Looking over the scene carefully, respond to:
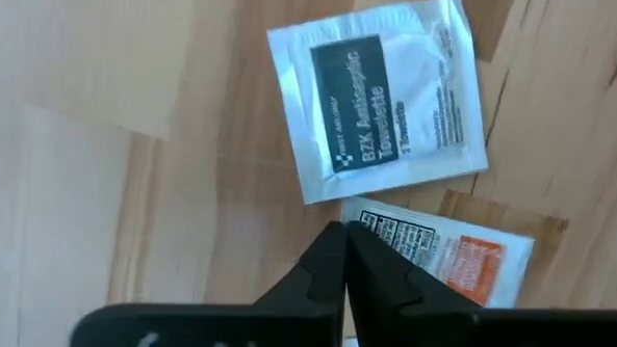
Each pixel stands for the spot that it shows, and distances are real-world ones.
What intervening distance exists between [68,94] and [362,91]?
0.09 metres

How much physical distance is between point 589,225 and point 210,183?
0.12m

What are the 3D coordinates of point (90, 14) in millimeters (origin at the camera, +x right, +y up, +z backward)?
(-62, 46, -99)

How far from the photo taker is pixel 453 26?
9.6 cm

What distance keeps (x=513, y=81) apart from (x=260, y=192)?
8.4cm

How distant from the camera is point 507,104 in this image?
101 millimetres

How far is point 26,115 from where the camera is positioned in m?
0.10

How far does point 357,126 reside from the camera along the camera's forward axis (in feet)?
0.33

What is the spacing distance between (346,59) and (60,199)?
10.0 cm

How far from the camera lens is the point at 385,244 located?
8.6 centimetres

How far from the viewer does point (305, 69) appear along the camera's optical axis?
10.0 cm

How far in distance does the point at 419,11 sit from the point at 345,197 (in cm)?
5.9

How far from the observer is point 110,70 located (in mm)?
101

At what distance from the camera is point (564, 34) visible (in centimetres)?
9.7

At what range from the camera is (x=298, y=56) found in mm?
99

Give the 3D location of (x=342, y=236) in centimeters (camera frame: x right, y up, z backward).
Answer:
(0.9, -1.7, -9.2)

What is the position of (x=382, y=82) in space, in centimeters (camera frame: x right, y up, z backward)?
(2.2, 2.7, -10.0)

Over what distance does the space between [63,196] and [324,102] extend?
8.8 cm
